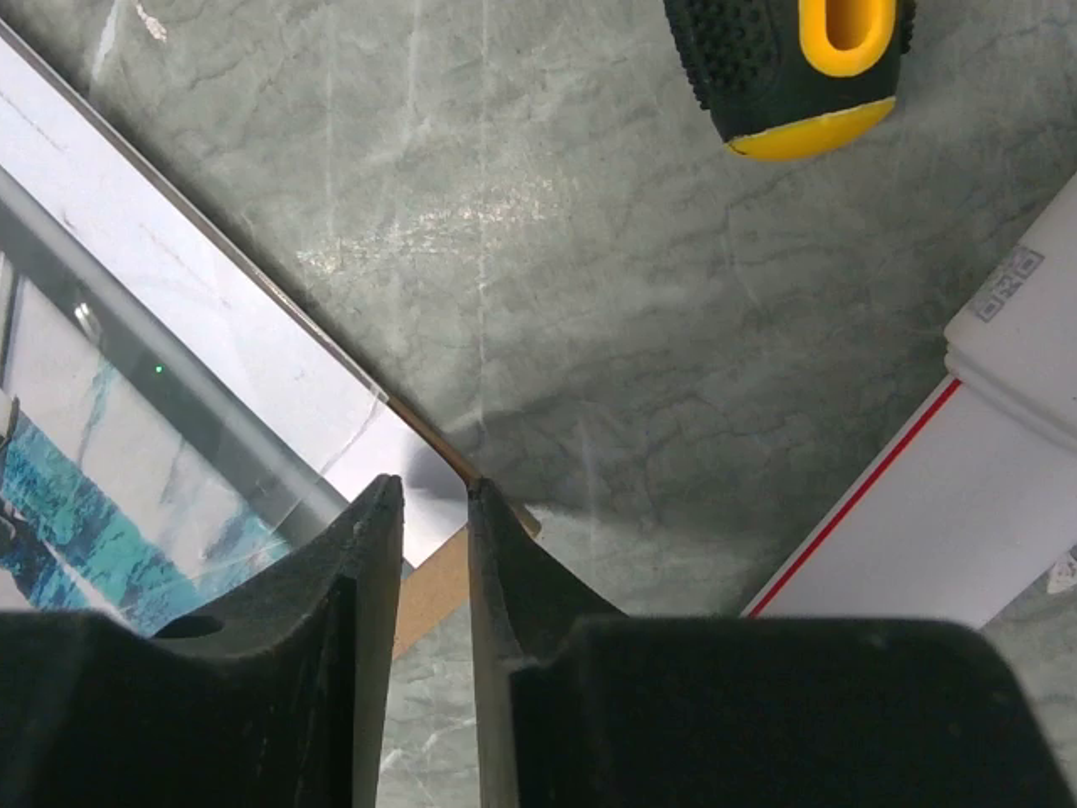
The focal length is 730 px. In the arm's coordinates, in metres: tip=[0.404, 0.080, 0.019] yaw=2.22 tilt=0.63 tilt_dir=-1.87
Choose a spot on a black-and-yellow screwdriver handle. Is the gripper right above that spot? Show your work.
Black-and-yellow screwdriver handle: pixel (791, 59)
Going straight down, the gripper lands at: (444, 480)
Offset right in the image ≈ 0.056 m
Offset up in the image ≈ 0.078 m
Image right, in the arm's axes = (cos(yaw), sin(yaw)) = (cos(2.22), sin(2.22)) = (-0.605, 0.797)
Image up, in the arm's axes = (-sin(yaw), cos(yaw)) = (-0.797, -0.605)
Move = offset right · image right + offset up · image up = 0.056 · (-0.605, 0.797) + 0.078 · (-0.797, -0.605) = (-0.096, -0.003) m
New position = tip + move = (0.404, 0.080) + (-0.096, -0.003) = (0.308, 0.077) m
Distance to move = √((-0.096)² + (-0.003)²) = 0.096 m
Lined up (within 0.02 m)? 0.096 ≥ 0.02, so no
